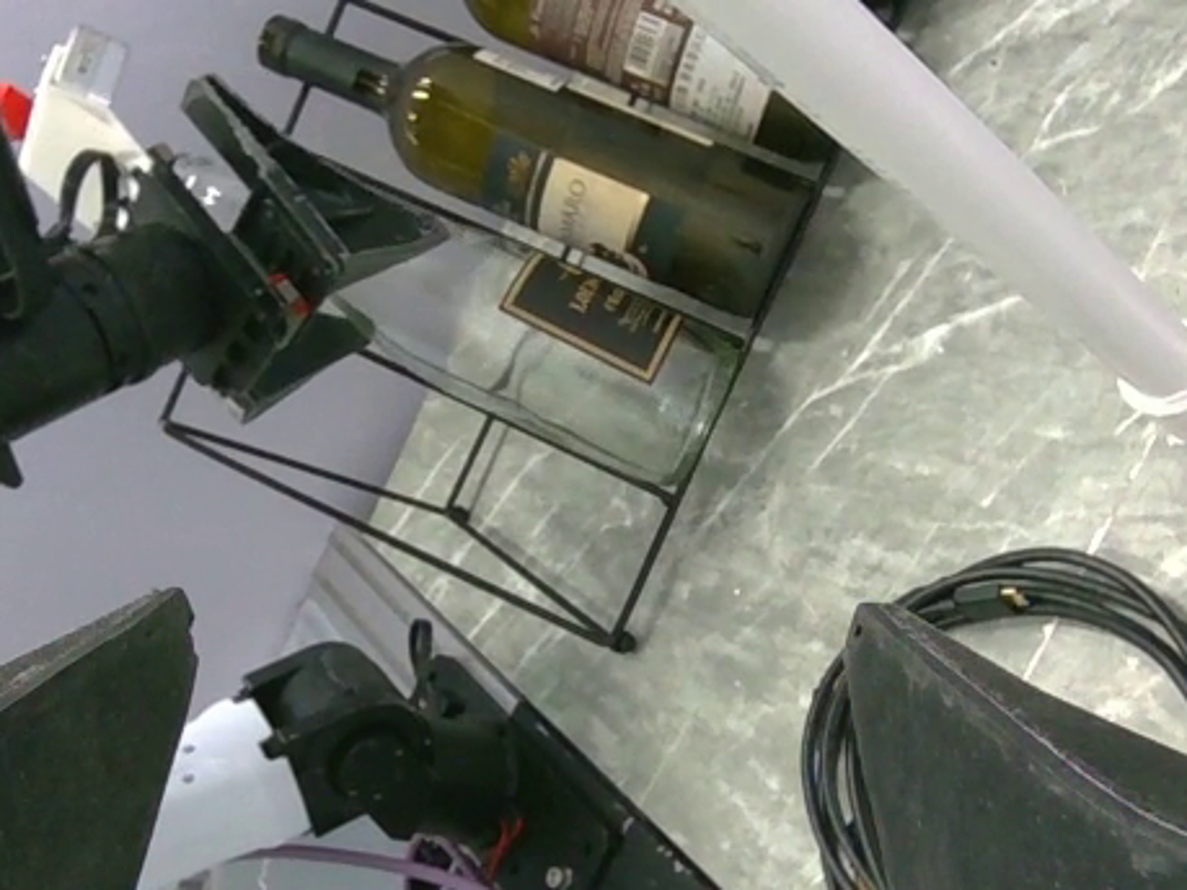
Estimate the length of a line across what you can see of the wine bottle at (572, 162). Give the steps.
Real size ≈ 28.8 cm
Opposite edges: (265, 33), (779, 250)
Size in the image = sqrt((779 - 265)^2 + (250 - 33)^2) = 558 px
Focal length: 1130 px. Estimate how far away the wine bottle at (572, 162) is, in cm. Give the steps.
Distance from the camera = focal length * real size / size in the image = 1130 * 28.8 / 558 = 58.3 cm
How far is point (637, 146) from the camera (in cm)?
53.6
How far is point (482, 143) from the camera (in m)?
0.547
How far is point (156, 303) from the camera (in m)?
0.441
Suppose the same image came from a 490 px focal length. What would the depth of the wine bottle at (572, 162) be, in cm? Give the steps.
Distance from the camera = focal length * real size / size in the image = 490 * 28.8 / 558 = 25.3 cm
